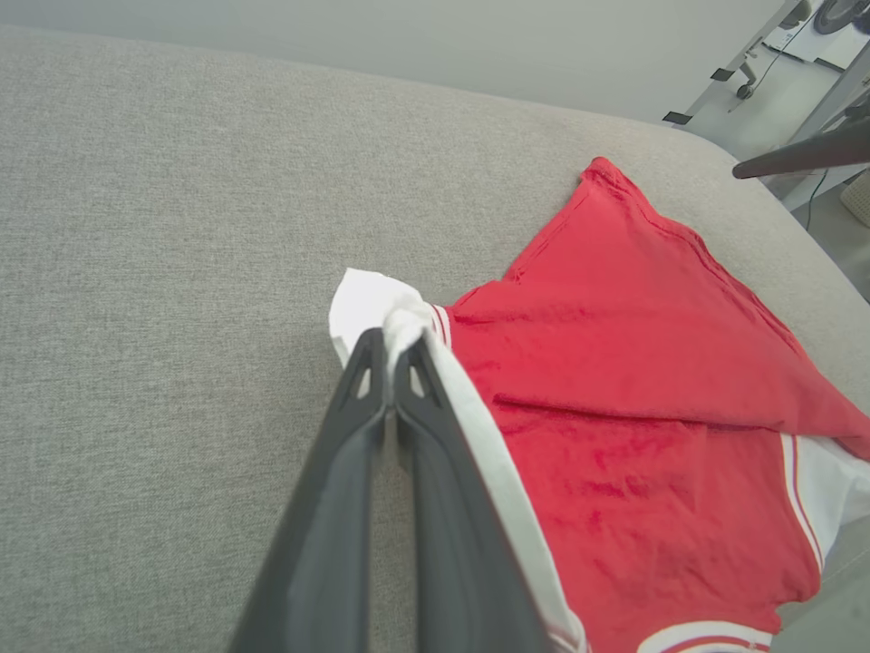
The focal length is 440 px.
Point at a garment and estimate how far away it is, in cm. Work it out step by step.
Pixel: (677, 424)
Edge pixels: (485, 284), (802, 600)
Size in pixels = sqrt((802 - 485)**2 + (600 - 284)**2) = 448 px
Actual size ~ 25.1 cm
Distance = focal length * actual size / size in pixels = 440 * 25.1 / 448 = 24.7 cm
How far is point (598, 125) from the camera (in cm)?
49.6
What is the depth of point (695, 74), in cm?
73.6
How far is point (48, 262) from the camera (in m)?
0.213
